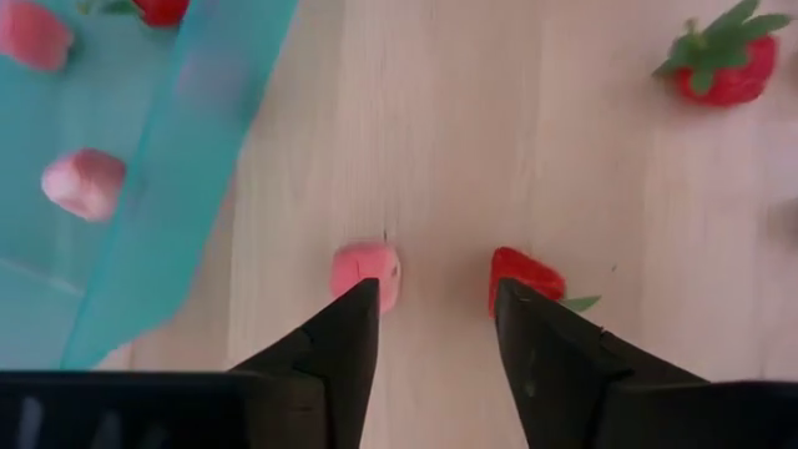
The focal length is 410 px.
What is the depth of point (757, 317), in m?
0.174
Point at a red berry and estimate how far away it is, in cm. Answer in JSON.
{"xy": [514, 266], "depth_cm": 16.7}
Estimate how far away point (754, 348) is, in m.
0.173
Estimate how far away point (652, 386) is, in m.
0.054
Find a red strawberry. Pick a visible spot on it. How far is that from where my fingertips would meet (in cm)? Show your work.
Where the fingertips would meet: at (439, 299), depth ~ 11.0 cm
Red strawberry: at (718, 66), depth ~ 15.5 cm
Forward = object depth - fingertip depth = 15.5 - 11.0 = 4.5 cm
Right of the fingertips ~ 11.2 cm
Down from the fingertips ~ -8.2 cm
Total distance = sqrt(forward**2 + right**2 + down**2) = sqrt(4.5**2 + 11.2**2 + (-8.2)**2) = 14.6 cm
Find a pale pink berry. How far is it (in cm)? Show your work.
Pixel: (84, 176)
Opposite edges: (69, 211), (99, 151)
Size in pixels = sqrt((99 - 69)**2 + (211 - 151)**2) = 67 px
Real size ~ 3.0 cm
Distance from the camera = focal length * real size / size in pixels = 410 * 3.0 / 67 = 18.4 cm
